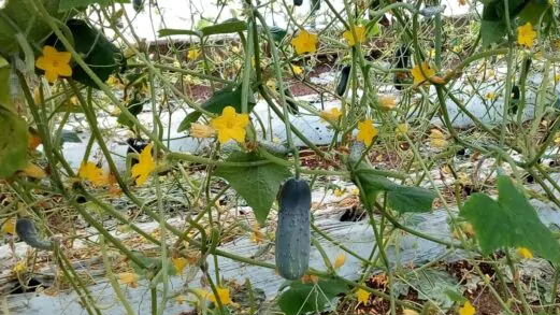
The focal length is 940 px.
### Say the depth of the green leaf at <511, 224>.
[A] 59.9 cm
[B] 114.5 cm
[C] 31.3 cm
B

### Need to know how long the dark green cucumber at <293, 229> is before moving on.
[A] 7.9 cm
[B] 12.9 cm
[C] 3.0 cm
[D] 4.9 cm
B

### Teleop here, how wide is the dark green cucumber at <293, 229> so I can set the jaws?
[A] 4.1 cm
[B] 7.5 cm
A

